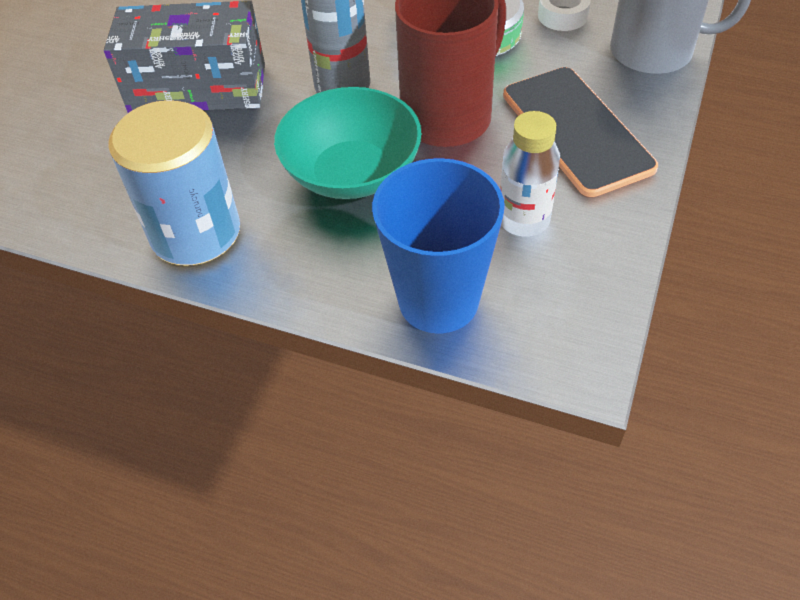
1. Need the farther of the cup at [438, 223] and the box at [187, 55] from the camera.
the box
2. how far is the box at [187, 55] from the bottle at [530, 174] in real life
Spell it out.
thirty-two centimetres
3. What's the depth of the mug at [449, 65] in this frame? Spell it out.
sixty-six centimetres
4. distance the cup at [438, 223] and the mug at [449, 65]
Spell it out.
fourteen centimetres
